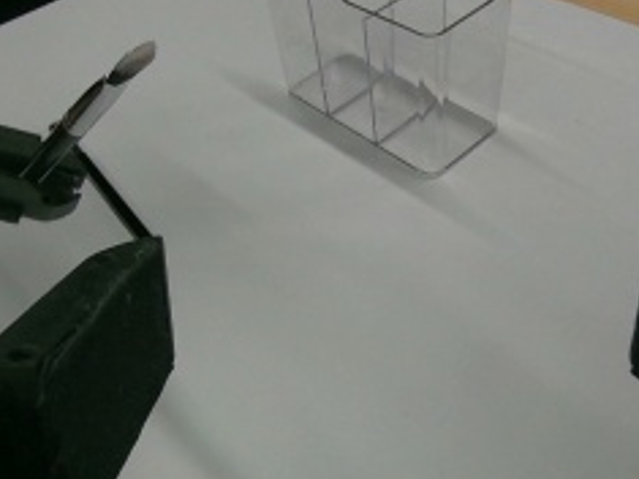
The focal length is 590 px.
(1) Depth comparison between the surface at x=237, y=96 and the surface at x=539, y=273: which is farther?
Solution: The more distant is the surface at x=237, y=96.
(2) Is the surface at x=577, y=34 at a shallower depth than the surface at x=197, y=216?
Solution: no
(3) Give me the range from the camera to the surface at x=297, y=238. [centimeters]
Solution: It's 30.0 cm away.
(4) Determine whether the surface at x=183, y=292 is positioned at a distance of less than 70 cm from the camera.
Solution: yes
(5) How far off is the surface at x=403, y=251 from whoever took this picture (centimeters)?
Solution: Maybe 28.4 cm.
